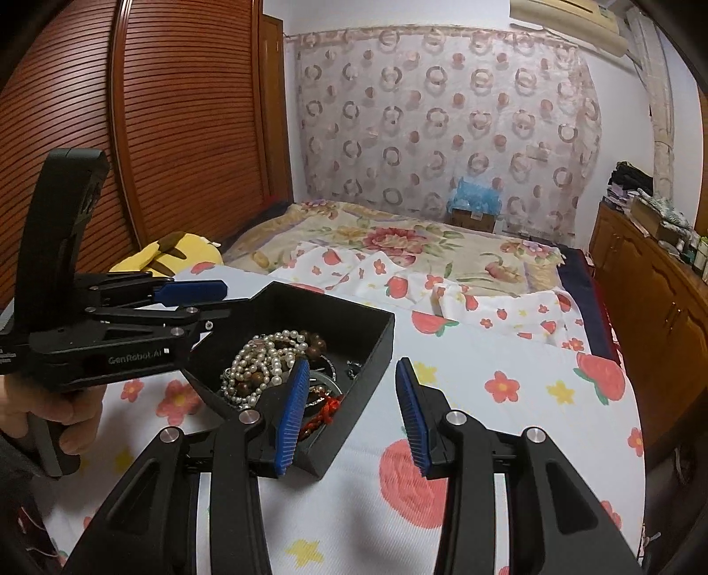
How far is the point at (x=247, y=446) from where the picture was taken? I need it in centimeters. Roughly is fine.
7

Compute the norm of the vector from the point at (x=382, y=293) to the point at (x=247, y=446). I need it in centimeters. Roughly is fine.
73

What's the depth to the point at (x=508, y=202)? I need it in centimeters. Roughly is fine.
163

